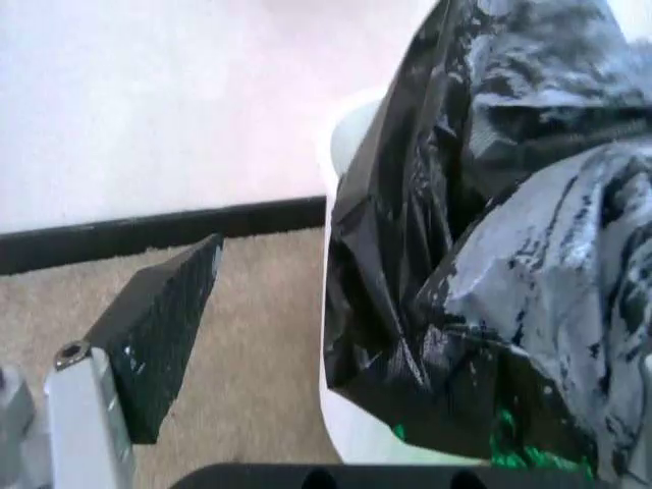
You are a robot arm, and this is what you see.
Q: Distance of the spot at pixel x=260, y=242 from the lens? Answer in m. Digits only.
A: 0.601
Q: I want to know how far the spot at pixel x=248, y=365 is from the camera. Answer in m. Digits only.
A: 0.451
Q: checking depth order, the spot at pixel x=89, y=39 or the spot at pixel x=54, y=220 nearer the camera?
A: spot at pixel x=89, y=39
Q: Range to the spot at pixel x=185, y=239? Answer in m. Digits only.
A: 0.562
